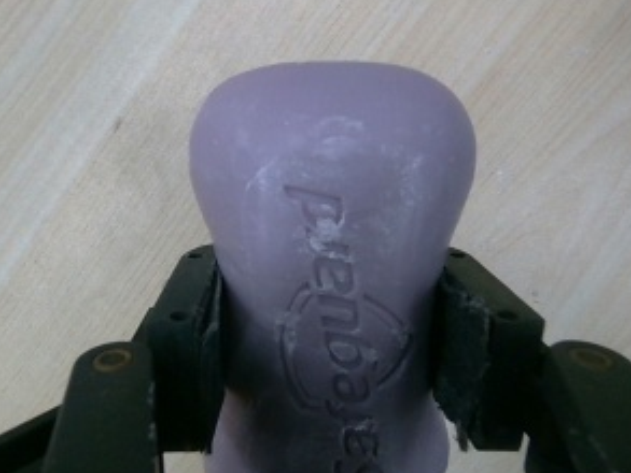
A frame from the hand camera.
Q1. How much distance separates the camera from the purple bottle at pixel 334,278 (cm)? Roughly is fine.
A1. 7 cm

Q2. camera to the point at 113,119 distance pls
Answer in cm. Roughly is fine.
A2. 14 cm

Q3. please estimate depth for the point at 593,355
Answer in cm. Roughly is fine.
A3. 7 cm

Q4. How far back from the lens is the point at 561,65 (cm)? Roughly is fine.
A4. 15 cm

